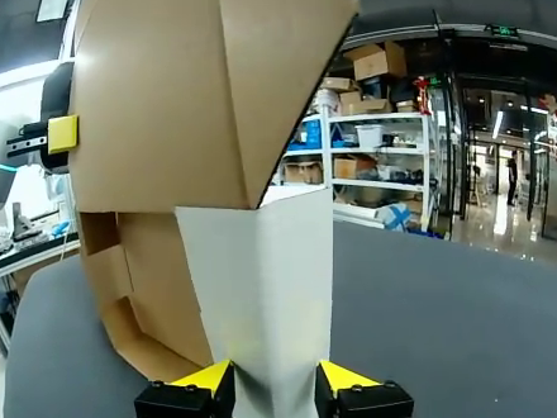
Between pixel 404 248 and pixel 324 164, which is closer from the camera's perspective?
pixel 404 248

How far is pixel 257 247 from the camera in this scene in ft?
0.245

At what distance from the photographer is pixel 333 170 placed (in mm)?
3035

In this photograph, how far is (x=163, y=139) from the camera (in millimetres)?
102

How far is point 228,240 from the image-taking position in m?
0.081

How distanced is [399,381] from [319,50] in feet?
0.666

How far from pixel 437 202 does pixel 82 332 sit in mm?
2907

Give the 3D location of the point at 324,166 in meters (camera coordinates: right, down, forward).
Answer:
(0.535, -0.504, 3.065)

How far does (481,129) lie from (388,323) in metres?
6.567

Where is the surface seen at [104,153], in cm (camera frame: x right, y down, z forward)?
(-10.1, -3.7, 13.1)

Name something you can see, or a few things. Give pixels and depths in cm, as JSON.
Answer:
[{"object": "brown walls", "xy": [190, 76], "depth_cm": 9.0}]

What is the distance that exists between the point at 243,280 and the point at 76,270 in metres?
0.533

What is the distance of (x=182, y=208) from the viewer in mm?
92

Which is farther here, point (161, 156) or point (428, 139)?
point (428, 139)

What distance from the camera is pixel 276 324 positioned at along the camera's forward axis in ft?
0.256

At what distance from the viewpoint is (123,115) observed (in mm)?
116

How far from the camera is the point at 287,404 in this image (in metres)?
0.085

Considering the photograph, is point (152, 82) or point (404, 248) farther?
point (404, 248)
